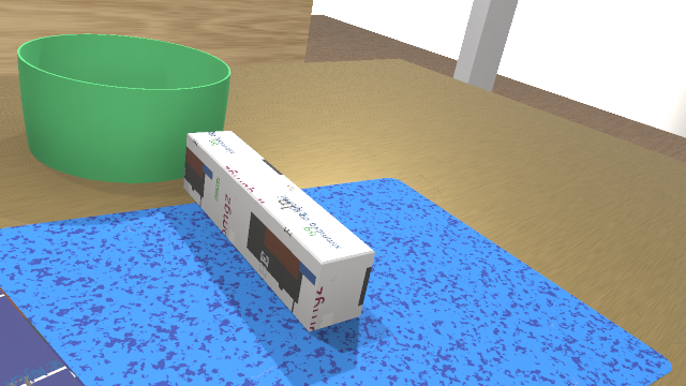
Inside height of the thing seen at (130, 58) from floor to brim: 5.6 cm
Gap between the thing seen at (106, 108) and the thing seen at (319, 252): 1.0 cm
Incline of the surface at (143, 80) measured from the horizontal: 87°
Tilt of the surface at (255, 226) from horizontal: 90°
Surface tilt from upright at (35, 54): 1°
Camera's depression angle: 25°
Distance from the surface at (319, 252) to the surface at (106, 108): 15.7 cm
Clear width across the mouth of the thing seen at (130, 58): 12.2 cm
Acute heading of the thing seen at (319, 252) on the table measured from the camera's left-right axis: 55°
